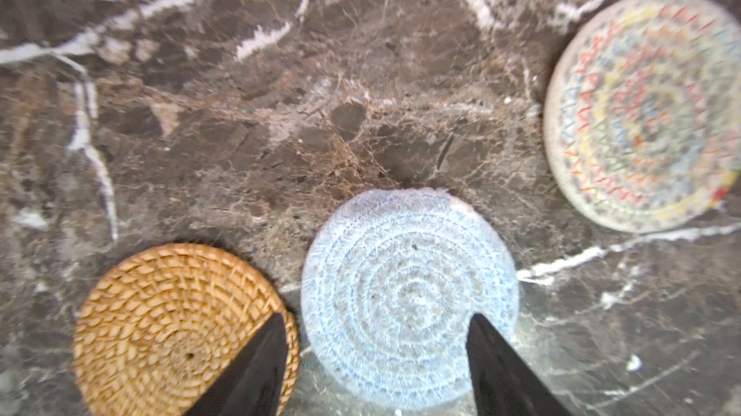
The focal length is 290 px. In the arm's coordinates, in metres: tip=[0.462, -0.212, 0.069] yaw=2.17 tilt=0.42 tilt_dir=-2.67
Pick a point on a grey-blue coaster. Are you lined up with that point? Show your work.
Grey-blue coaster: pixel (397, 296)
Where the gripper would land: (367, 274)
Offset right in the image: about 0.014 m
Offset up in the image: about -0.010 m
Image right, in the arm's axes = (cos(yaw), sin(yaw)) = (cos(2.17), sin(2.17)) = (-0.564, 0.826)
Image up, in the arm's axes = (-sin(yaw), cos(yaw)) = (-0.826, -0.564)
Move = offset right * image right + offset up * image up = 0.014 * (-0.564, 0.826) + (-0.010) * (-0.826, -0.564) = (0.000, 0.017) m
New position = tip + move = (0.462, -0.212) + (0.000, 0.017) = (0.462, -0.195) m
Distance to move = sqrt(0.000^2 + 0.017^2) = 0.017 m
Lined up (within 0.02 m)? 0.017 < 0.02, so yes
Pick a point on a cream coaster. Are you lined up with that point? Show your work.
Cream coaster: pixel (650, 110)
Where the gripper would land: (367, 274)
Offset right in the image: about 0.135 m
Offset up in the image: about 0.074 m
Image right, in the arm's axes = (cos(yaw), sin(yaw)) = (cos(2.17), sin(2.17)) = (-0.564, 0.826)
Image up, in the arm's axes = (-sin(yaw), cos(yaw)) = (-0.826, -0.564)
Move = offset right * image right + offset up * image up = 0.135 * (-0.564, 0.826) + 0.074 * (-0.826, -0.564) = (-0.137, 0.070) m
New position = tip + move = (0.462, -0.212) + (-0.137, 0.070) = (0.325, -0.142) m
Distance to move = sqrt((-0.137)^2 + 0.070^2) = 0.154 m
Lined up (within 0.02 m)? 0.154 >= 0.02, so no
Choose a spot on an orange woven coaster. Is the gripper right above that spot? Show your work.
Orange woven coaster: pixel (166, 332)
Where the gripper would land: (367, 274)
Offset right in the image: about -0.097 m
Offset up in the image: about -0.025 m
Image right, in the arm's axes = (cos(yaw), sin(yaw)) = (cos(2.17), sin(2.17)) = (-0.564, 0.826)
Image up, in the arm's axes = (-sin(yaw), cos(yaw)) = (-0.826, -0.564)
Move = offset right * image right + offset up * image up = -0.097 * (-0.564, 0.826) + (-0.025) * (-0.826, -0.564) = (0.075, -0.066) m
New position = tip + move = (0.462, -0.212) + (0.075, -0.066) = (0.537, -0.278) m
Distance to move = sqrt(0.075^2 + (-0.066)^2) = 0.100 m
Lined up (within 0.02 m)? 0.100 >= 0.02, so no
